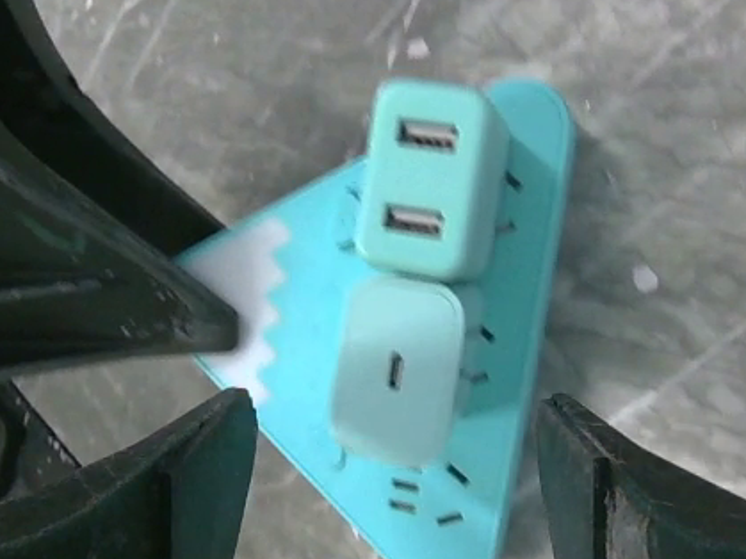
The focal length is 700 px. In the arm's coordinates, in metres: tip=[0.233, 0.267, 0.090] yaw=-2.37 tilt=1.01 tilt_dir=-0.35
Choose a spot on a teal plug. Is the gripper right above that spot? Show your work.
Teal plug: pixel (438, 137)
Going straight down, the gripper lands at: (423, 397)
Gap right in the picture: about 0.006 m
Gap up in the picture: about 0.055 m
Picture right, in the arm's axes = (cos(yaw), sin(yaw)) = (cos(-2.37), sin(-2.37)) = (-0.717, -0.697)
Picture up, in the arm's axes = (-sin(yaw), cos(yaw)) = (0.697, -0.717)
Move = gap right * picture right + gap up * picture up = 0.006 * (-0.717, -0.697) + 0.055 * (0.697, -0.717) = (0.034, -0.044) m
Goal = tip + move = (0.233, 0.267) + (0.034, -0.044) = (0.267, 0.223) m
Distance to move = sqrt(0.034^2 + (-0.044)^2) = 0.056 m
Lined up (within 0.02 m)? 0.056 >= 0.02, so no
